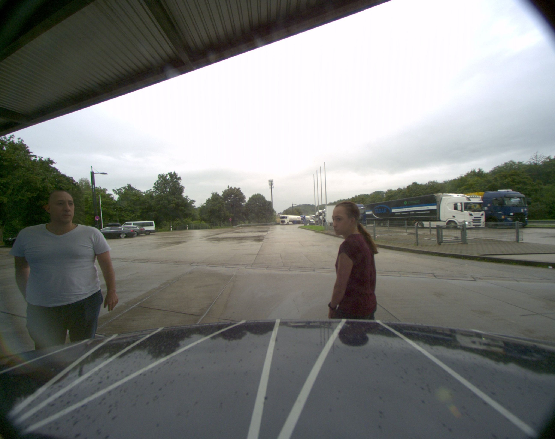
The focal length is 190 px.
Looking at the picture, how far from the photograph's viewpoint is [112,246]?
15.1m

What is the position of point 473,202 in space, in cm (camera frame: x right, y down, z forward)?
(1997, -191, 1999)

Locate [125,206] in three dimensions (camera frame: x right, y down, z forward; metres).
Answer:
(-29.54, -2.88, 37.66)

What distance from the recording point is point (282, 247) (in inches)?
463

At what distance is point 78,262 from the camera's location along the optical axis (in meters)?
1.63

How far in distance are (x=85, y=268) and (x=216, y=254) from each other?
825 cm

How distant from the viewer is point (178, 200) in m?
42.0

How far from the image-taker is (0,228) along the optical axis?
1.35 m

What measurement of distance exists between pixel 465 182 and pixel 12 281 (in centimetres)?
5494

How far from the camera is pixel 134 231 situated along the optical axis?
77.6ft

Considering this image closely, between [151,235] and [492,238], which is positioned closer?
[492,238]

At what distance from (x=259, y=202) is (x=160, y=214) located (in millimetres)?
30501

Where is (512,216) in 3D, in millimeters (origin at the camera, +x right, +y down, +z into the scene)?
(23305, -554, 19425)

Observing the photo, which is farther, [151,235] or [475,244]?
[151,235]

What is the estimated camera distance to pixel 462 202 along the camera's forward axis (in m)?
20.0

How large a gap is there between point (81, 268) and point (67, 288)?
0.54ft

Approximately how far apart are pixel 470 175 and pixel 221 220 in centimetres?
5812

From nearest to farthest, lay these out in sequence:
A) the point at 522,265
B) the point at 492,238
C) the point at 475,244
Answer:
1. the point at 522,265
2. the point at 475,244
3. the point at 492,238

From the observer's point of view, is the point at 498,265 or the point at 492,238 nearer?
the point at 498,265

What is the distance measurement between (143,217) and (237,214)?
24163 mm

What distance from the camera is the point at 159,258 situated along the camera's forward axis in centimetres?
903

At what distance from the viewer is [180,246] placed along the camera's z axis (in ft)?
44.9

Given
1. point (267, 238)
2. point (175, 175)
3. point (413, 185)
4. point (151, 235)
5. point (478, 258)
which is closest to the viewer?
point (478, 258)
